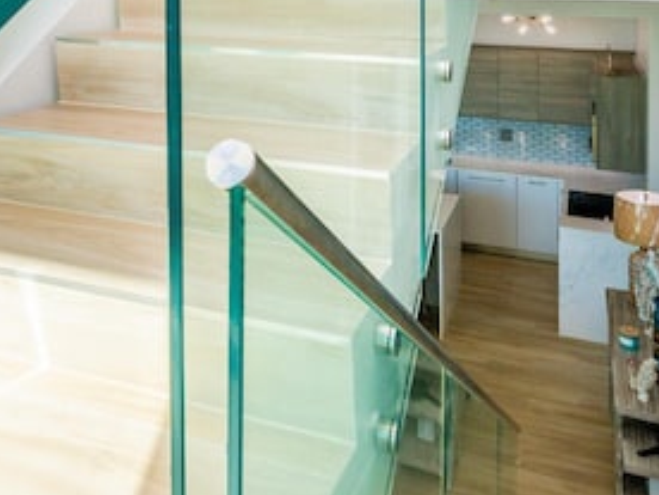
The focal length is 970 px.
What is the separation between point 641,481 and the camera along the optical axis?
582 centimetres

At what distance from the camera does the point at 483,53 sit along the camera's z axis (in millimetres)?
9967

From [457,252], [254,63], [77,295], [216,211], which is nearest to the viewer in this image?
[216,211]

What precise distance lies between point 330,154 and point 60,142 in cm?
111

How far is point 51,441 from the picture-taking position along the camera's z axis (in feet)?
5.24

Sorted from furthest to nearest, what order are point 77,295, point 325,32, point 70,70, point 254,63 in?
point 70,70, point 77,295, point 325,32, point 254,63

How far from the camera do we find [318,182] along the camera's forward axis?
1.25 metres

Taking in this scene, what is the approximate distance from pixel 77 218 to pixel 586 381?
587 cm

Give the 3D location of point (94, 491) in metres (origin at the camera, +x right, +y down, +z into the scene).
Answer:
(-0.37, 0.38, 1.49)

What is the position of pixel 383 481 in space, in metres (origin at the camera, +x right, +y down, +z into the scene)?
(0.08, 0.37, 1.59)

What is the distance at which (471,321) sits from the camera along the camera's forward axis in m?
8.61

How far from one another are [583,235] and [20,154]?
21.1ft

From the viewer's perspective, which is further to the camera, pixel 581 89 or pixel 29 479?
pixel 581 89

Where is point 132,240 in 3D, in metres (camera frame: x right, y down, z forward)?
(-0.43, -0.01, 2.07)

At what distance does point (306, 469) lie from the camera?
112 centimetres

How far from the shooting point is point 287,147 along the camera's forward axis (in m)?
1.14

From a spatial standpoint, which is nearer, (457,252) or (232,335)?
(232,335)

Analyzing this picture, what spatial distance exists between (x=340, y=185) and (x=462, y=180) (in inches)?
353

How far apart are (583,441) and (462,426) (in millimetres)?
4477

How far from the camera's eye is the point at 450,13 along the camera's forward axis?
2347 millimetres

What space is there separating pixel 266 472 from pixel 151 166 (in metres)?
1.32

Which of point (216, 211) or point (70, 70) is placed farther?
point (70, 70)

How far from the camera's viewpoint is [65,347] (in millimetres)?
1836
